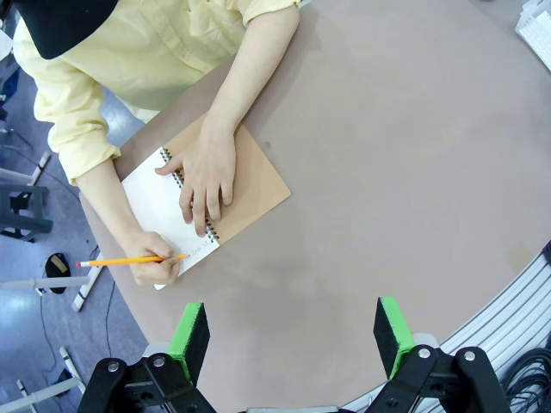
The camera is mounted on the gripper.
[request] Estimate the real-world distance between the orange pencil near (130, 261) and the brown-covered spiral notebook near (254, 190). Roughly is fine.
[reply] The distance of the orange pencil near (130, 261) from the brown-covered spiral notebook near (254, 190) is about 218 mm.
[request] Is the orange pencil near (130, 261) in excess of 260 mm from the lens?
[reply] yes
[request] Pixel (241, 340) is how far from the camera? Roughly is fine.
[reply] From the viewpoint of this photo, pixel (241, 340) is 462 mm away.
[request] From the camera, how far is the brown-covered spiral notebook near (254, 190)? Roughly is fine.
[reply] The distance from the camera to the brown-covered spiral notebook near (254, 190) comes out to 480 mm.
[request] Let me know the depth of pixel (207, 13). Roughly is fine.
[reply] The depth of pixel (207, 13) is 460 mm.
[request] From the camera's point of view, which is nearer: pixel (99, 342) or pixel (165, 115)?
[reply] Measured from the camera, the closer of pixel (99, 342) and pixel (165, 115) is pixel (165, 115).
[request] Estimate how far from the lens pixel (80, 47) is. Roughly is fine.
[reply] Seen from the camera, pixel (80, 47) lies at a depth of 392 mm.
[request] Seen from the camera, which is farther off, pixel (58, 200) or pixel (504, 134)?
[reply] Between pixel (58, 200) and pixel (504, 134), the greater distance from the camera belongs to pixel (58, 200).
